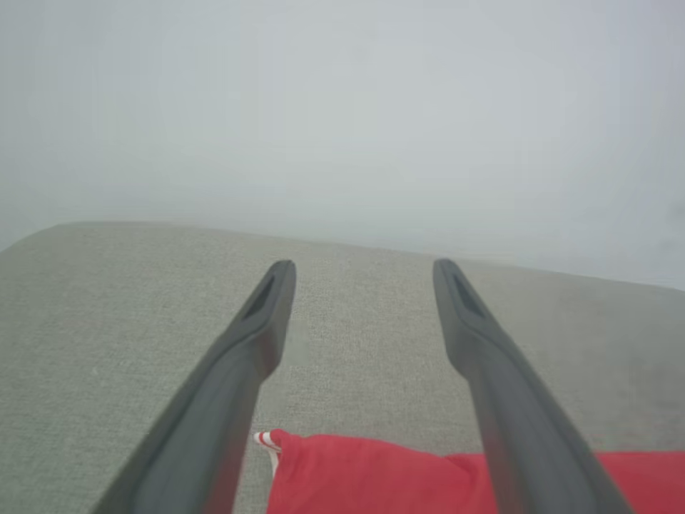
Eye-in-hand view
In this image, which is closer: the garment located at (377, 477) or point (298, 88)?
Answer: Closer: the garment located at (377, 477)
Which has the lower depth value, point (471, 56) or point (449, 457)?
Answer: I'd say point (449, 457).
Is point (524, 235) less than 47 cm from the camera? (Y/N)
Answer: N
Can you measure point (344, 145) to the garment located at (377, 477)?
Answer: 50.5 cm
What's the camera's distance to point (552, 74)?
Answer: Estimated at 53.2 cm.
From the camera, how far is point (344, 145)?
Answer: 59.9 cm or so.
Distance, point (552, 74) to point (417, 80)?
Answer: Best guess: 22.8 cm.
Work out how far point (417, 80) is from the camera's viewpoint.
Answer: Depth: 54.2 cm.
